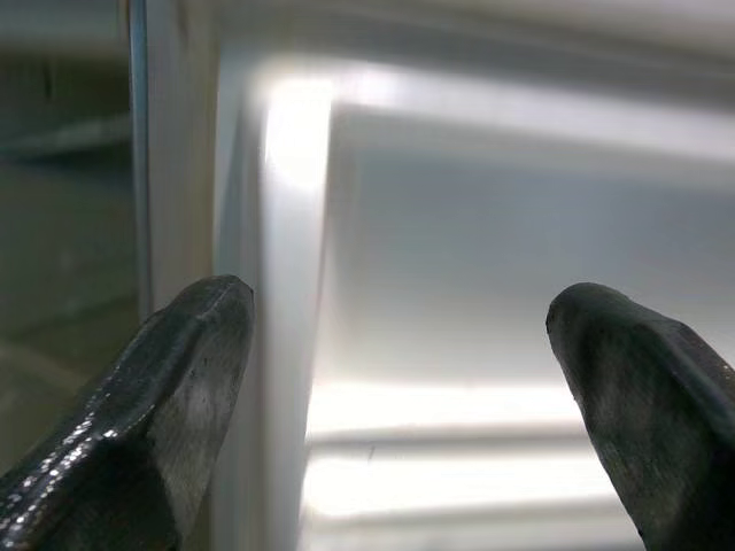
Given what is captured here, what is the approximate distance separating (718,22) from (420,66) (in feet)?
0.288

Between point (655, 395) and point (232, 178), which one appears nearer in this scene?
point (655, 395)

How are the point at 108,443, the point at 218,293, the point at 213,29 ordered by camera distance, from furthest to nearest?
the point at 213,29, the point at 218,293, the point at 108,443

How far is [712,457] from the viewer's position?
58 mm

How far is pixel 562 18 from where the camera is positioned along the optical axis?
0.128 meters

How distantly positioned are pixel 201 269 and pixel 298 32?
74 millimetres

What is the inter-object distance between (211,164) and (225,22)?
0.127 feet

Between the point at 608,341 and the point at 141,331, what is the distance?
3.12 inches

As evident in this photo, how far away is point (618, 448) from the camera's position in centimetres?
7.8

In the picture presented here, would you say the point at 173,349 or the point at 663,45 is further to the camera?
the point at 663,45

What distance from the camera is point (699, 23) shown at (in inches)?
5.22

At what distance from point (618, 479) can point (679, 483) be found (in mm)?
16

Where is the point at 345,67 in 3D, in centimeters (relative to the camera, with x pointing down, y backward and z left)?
(-5.6, -12.7, 0.6)

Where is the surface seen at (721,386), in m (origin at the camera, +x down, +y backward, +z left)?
(0.016, -0.061, -0.047)

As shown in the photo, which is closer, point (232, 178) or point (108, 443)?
point (108, 443)

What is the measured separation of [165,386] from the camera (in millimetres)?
62

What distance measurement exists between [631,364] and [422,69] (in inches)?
3.70

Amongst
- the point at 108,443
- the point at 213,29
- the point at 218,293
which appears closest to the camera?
the point at 108,443

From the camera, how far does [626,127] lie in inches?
5.54

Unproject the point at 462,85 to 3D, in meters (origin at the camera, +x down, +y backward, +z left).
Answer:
(-0.052, -0.131, -0.027)

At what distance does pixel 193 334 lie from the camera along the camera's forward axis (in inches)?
2.74

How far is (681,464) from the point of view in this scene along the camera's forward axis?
0.064 metres

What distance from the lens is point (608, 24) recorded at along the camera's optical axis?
0.129 metres
